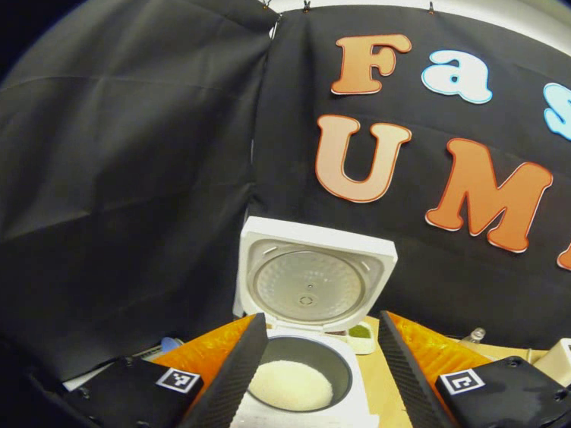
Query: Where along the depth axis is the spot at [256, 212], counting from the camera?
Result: 106.5 cm
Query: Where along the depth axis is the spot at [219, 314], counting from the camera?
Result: 117.4 cm
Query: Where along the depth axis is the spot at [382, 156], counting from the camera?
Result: 69.0 cm
